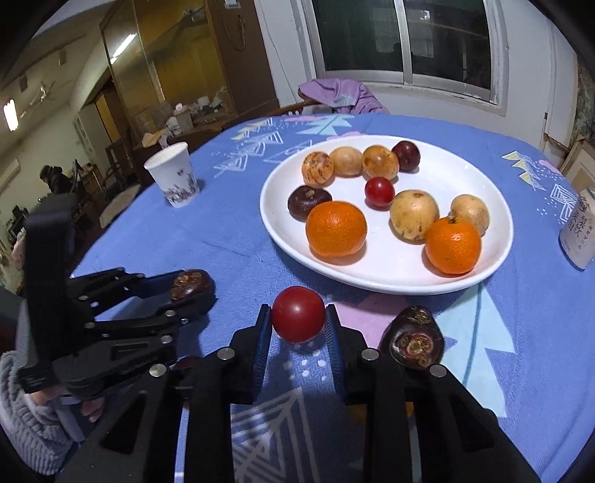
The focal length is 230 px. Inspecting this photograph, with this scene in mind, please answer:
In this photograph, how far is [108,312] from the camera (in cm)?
19.6

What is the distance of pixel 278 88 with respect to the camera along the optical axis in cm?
117.1

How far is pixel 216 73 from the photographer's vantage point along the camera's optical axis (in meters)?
0.834

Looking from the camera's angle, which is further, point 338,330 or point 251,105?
point 251,105

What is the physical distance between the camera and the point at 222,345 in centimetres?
15.9

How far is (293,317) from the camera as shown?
0.368 ft

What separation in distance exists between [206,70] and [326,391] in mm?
1372

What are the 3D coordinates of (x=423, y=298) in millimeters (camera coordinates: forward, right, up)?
(155, 95, -34)

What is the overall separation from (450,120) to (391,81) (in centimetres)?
41.0

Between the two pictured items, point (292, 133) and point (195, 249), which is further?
point (292, 133)

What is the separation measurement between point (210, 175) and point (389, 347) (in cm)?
38.3

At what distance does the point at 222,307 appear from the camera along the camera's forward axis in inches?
7.17

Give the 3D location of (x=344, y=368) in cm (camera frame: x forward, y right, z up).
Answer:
(7.2, 1.6, -4.0)

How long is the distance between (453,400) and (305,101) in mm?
1219

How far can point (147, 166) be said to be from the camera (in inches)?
10.31

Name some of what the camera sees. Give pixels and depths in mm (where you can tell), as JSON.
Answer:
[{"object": "white oval plate", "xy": [495, 208]}, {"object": "red cherry tomato", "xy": [298, 314], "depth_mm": 112}]

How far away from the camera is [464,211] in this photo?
16.2 cm

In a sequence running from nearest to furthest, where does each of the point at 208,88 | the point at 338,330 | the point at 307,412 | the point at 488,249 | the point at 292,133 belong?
the point at 338,330 < the point at 307,412 < the point at 488,249 < the point at 292,133 < the point at 208,88
